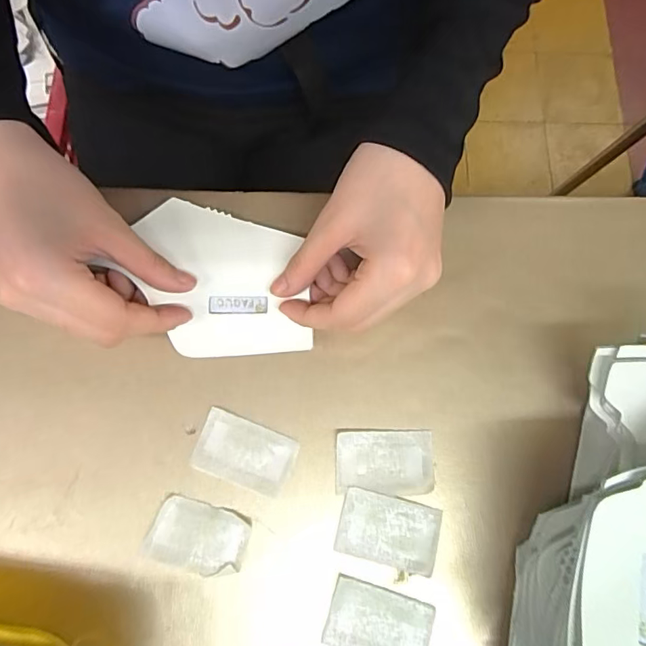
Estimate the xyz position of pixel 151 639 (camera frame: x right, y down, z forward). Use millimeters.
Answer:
(-90, 166, 247)

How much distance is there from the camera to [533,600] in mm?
227

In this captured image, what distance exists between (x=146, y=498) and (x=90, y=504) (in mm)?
31

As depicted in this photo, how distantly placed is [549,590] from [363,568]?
0.301ft

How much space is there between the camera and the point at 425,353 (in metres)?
0.284

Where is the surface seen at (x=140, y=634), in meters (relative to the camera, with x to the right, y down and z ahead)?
(-0.096, 0.164, 0.248)

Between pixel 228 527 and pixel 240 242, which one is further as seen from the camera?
pixel 240 242

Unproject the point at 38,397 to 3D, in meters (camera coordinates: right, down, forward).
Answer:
(-0.165, 0.043, 0.273)

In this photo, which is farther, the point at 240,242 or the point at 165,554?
the point at 240,242

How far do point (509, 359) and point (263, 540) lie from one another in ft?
0.580

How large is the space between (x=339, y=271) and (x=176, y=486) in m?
0.153

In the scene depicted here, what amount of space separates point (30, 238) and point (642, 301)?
1.137 ft

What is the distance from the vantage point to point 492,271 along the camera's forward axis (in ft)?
0.991

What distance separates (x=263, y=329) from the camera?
27.9cm

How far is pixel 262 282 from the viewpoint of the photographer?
0.936ft

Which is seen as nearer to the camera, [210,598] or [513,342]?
[210,598]

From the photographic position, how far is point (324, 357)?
0.924 feet

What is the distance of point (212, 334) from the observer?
0.276 metres

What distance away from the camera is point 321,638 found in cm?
24.8

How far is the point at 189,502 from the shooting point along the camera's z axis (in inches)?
10.24

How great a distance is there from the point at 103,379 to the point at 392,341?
17.1 cm
